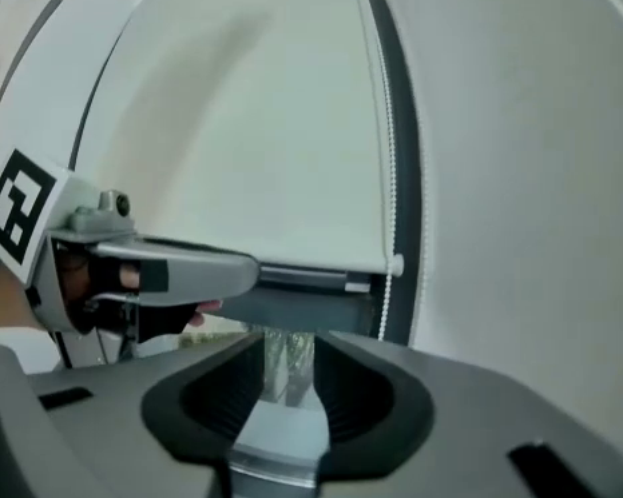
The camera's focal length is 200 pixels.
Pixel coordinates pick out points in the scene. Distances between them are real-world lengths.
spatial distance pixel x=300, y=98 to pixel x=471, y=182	24.6cm
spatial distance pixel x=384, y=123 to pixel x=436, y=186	11.1cm
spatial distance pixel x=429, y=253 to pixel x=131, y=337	29.2cm
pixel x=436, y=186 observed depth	19.3cm
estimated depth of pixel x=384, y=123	23.1cm
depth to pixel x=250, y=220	24.9cm
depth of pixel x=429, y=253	20.6cm
